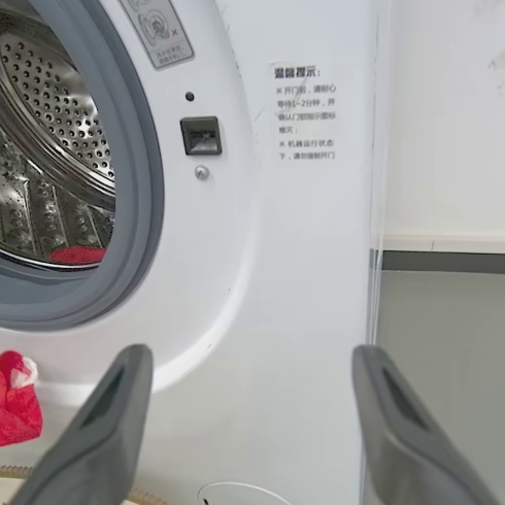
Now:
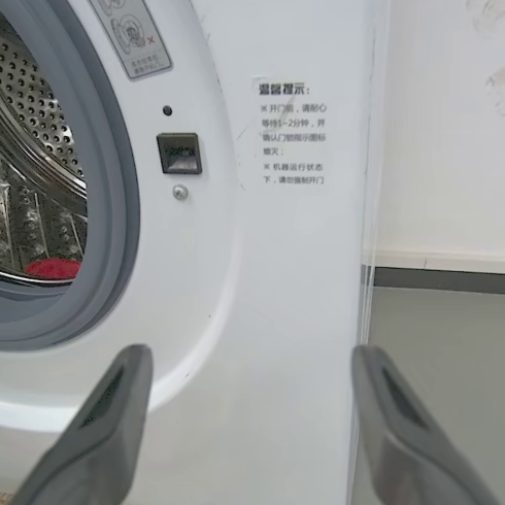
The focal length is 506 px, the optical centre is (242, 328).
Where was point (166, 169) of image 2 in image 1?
[189, 151]
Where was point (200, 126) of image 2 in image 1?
[220, 109]
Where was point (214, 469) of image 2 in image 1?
[235, 438]
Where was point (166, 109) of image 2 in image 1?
[188, 95]
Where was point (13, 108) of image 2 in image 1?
[30, 105]
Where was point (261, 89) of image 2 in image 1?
[276, 73]
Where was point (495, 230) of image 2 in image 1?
[500, 211]
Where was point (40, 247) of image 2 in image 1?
[60, 238]
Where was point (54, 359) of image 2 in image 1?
[80, 337]
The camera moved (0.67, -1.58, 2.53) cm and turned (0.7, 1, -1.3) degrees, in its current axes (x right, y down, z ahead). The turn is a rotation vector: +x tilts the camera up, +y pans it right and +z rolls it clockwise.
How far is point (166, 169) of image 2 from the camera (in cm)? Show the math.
Same point in image 1: (189, 151)
Lens distortion: small
Without the rotation = (189, 151) rotated by (-0.7, -1, 1.3) degrees = (184, 156)
Shift in x = 184 − 166 = 18 px
Pixels from centre = 184 − 242 = -58 px
Depth = (focal length × move right − pixels from centre × move ahead) / shift = (506 × 0.67 − (-58) × 2.53) / 18 = (339.02 − (-146.74)) / 18 = 485.76 / 18 = 27.0 cm
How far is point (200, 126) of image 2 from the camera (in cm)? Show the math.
Same point in image 1: (220, 109)
Lens distortion: small
Without the rotation = (220, 109) rotated by (-0.7, -1, 1.3) degrees = (216, 116)
Shift in x = 216 − 200 = 16 px
Pixels from centre = 216 − 242 = -26 px
Depth = (focal length × move right − pixels from centre × move ahead) / shift = (506 × 0.67 − (-26) × 2.53) / 16 = (339.02 − (-65.78)) / 16 = 404.8 / 16 = 25.3 cm
